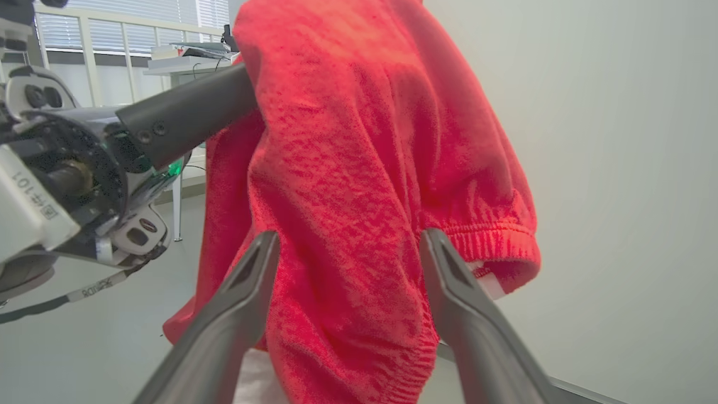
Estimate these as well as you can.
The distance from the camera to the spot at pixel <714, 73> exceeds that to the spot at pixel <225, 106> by 37.0 centimeters.
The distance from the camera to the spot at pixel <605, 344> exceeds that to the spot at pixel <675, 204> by 9.3 centimeters.
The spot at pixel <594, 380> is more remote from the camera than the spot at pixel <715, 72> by 17.4 centimeters.
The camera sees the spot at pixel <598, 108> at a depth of 58.9 centimeters.
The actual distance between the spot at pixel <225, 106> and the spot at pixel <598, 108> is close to 65.1 centimeters.
